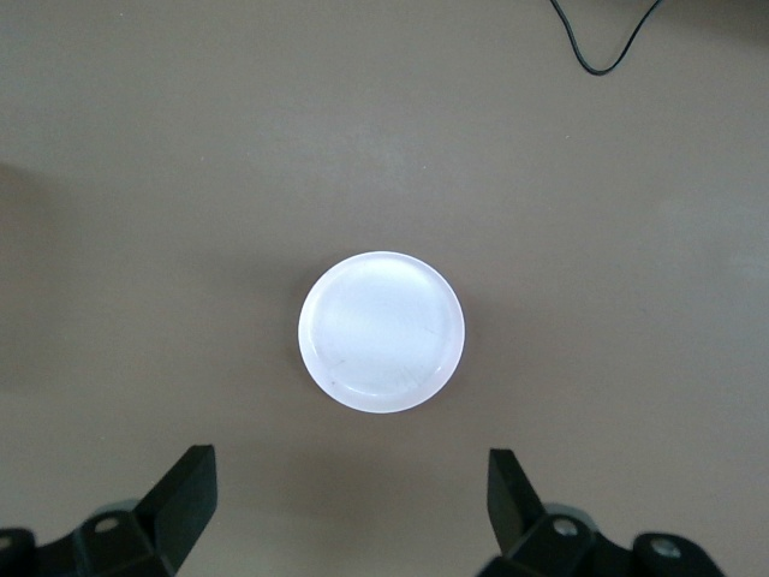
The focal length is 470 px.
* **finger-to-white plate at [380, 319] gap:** 0.367 m.
